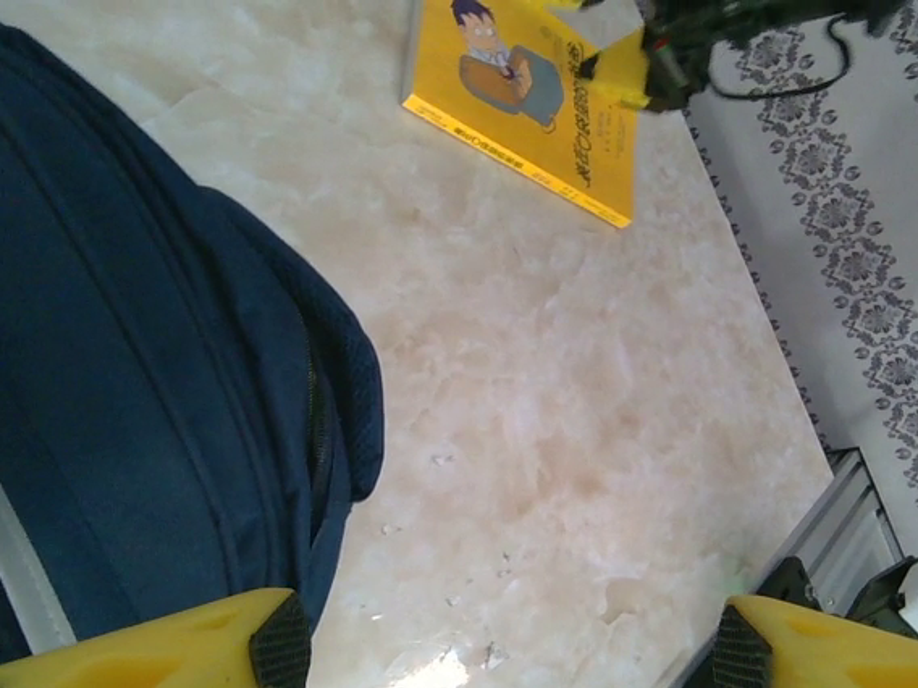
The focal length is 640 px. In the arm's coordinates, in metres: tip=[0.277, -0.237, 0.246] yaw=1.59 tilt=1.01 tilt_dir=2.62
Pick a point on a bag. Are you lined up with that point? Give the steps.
Bag: pixel (191, 412)
Spot straight below the gripper: (156, 625)
Gap right in the image: about -0.019 m, ignoring height (the point only appears right of the landing spot because of the viewpoint)
Gap up in the image: about 0.068 m
Image right, in the arm's axes = (cos(yaw), sin(yaw)) = (cos(1.59), sin(1.59)) = (-0.019, 1.000)
Image up, in the arm's axes = (-sin(yaw), cos(yaw)) = (-1.000, -0.019)
Move = gap right * image right + gap up * image up = -0.019 * (-0.019, 1.000) + 0.068 * (-1.000, -0.019) = (-0.068, -0.020) m
New position = tip + move = (0.277, -0.237) + (-0.068, -0.020) = (0.209, -0.257) m
Distance to move = sqrt((-0.068)^2 + (-0.020)^2) = 0.071 m
Lined up (within 0.02 m)? 0.071 >= 0.02, so no
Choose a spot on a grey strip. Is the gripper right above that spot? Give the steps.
Grey strip: pixel (26, 585)
Spot straight below the gripper: (156, 625)
Gap right in the image: about -0.052 m
Gap up in the image: about 0.010 m
Image right, in the arm's axes = (cos(yaw), sin(yaw)) = (cos(1.59), sin(1.59)) = (-0.019, 1.000)
Image up, in the arm's axes = (-sin(yaw), cos(yaw)) = (-1.000, -0.019)
Move = gap right * image right + gap up * image up = -0.052 * (-0.019, 1.000) + 0.010 * (-1.000, -0.019) = (-0.009, -0.052) m
New position = tip + move = (0.277, -0.237) + (-0.009, -0.052) = (0.268, -0.289) m
Distance to move = sqrt((-0.009)^2 + (-0.052)^2) = 0.053 m
Lined up (within 0.02 m)? 0.053 >= 0.02, so no
